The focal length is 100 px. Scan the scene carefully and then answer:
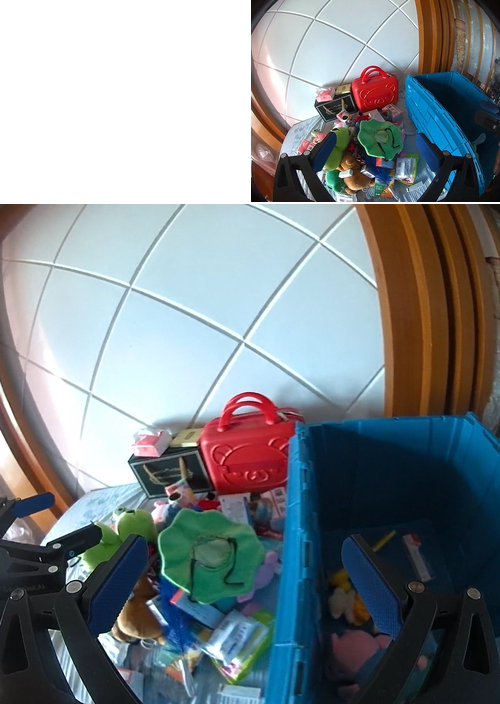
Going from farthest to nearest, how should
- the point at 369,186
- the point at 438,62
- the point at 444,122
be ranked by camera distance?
the point at 438,62, the point at 369,186, the point at 444,122

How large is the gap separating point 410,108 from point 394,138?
6.76 inches

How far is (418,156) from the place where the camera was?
0.38m

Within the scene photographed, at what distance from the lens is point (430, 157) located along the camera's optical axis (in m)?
0.07

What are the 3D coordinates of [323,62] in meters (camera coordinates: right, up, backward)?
(-0.342, 0.284, -0.509)

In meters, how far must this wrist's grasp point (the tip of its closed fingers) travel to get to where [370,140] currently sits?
0.26

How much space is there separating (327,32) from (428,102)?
646mm

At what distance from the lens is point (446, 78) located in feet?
1.51

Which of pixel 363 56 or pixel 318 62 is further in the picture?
pixel 363 56

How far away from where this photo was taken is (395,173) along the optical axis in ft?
1.07

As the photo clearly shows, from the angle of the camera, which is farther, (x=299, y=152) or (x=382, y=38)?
(x=382, y=38)

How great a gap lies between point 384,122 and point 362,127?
13.9cm

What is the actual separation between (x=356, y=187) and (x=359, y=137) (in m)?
0.21

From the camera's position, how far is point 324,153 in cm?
7.5

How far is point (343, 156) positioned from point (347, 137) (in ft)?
0.27

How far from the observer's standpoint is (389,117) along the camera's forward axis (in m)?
0.55

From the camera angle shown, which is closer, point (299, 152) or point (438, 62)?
point (299, 152)

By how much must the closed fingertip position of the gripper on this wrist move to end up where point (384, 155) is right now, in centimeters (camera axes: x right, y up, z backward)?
(3.2, -15.5, -19.8)

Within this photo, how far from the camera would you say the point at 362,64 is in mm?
625

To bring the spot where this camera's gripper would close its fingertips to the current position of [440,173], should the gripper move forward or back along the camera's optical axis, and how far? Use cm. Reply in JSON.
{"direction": "back", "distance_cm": 8.6}

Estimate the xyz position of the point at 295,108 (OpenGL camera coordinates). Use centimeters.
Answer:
(-67.1, -2.6, -59.3)

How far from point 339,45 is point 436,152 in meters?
0.66

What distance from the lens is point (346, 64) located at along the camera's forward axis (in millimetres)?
588

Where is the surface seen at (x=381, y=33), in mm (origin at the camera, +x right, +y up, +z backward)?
(42, 499, -520)

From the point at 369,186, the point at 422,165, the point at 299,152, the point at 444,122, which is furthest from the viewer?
the point at 299,152

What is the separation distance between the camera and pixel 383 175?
311 mm

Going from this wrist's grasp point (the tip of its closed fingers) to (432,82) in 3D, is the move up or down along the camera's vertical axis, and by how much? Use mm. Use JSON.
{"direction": "up", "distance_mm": 163}
